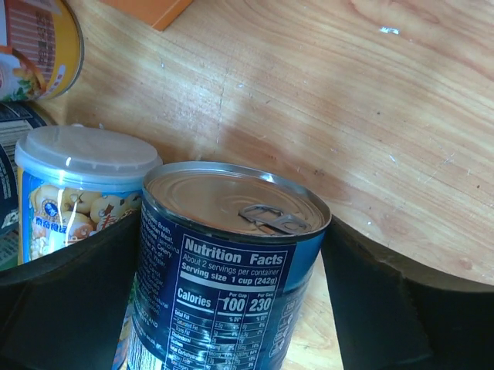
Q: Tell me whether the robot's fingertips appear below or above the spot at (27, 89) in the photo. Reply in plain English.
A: In the photo, the robot's fingertips are below the spot at (27, 89).
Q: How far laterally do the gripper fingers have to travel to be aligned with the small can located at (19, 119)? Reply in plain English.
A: Best guess: 11.8 centimetres to the left.
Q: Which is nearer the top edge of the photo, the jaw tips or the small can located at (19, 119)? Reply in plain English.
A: The small can located at (19, 119) is nearer the top of the photo than the jaw tips.
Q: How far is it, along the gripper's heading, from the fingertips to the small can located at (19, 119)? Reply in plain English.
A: About 5.1 centimetres, forward only.
